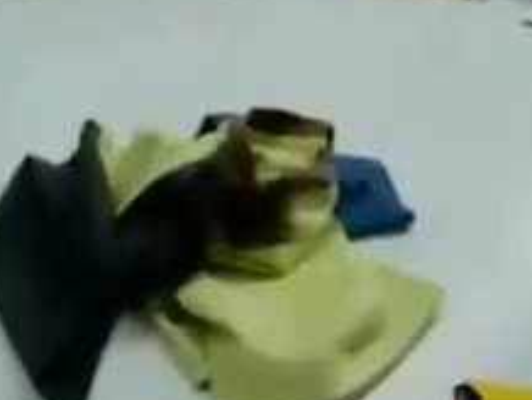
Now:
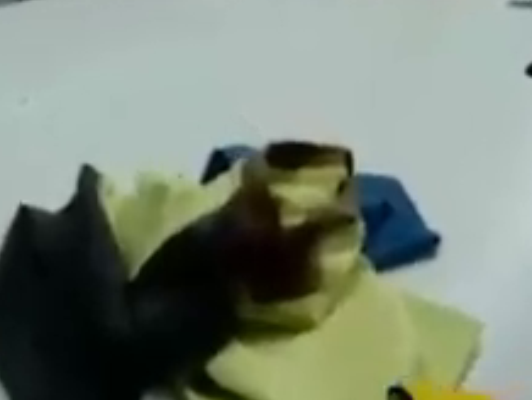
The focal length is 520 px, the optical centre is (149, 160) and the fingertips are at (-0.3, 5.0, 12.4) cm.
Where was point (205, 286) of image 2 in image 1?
[181, 222]
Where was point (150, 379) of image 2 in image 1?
[124, 303]
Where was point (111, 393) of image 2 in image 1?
[88, 315]
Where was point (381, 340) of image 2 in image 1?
[344, 292]
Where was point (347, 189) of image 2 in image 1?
[325, 157]
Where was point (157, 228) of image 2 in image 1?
[144, 172]
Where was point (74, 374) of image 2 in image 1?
[57, 296]
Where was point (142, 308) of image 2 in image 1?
[126, 243]
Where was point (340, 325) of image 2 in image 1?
[306, 276]
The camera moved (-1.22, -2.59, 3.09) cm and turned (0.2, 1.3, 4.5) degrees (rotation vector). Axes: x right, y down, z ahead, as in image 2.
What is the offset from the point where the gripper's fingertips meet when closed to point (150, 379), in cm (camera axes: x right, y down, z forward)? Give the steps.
In image 1: (124, 303)
Lens distortion: too large to triangulate
Estimated depth ≈ 22.8 cm
Right of the camera ≈ 0.0 cm
Down from the camera ≈ 10.3 cm
From the fingertips = (right, down, depth) - fingertips = (0.0, 10.3, 22.8) - (-0.3, 5.0, 12.4) = (0.3, 5.3, 10.4) cm
Would the fingertips close on that exact spot? no
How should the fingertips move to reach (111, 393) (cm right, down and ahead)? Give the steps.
In image 1: (88, 315)
Lens distortion: too large to triangulate
Estimated depth ≈ 21.7 cm
Right of the camera ≈ -1.7 cm
Down from the camera ≈ 10.5 cm
From the fingertips = (right, down, depth) - fingertips = (-1.7, 10.5, 21.7) - (-0.3, 5.0, 12.4) = (-1.4, 5.5, 9.3) cm
Would the fingertips close on that exact spot? no
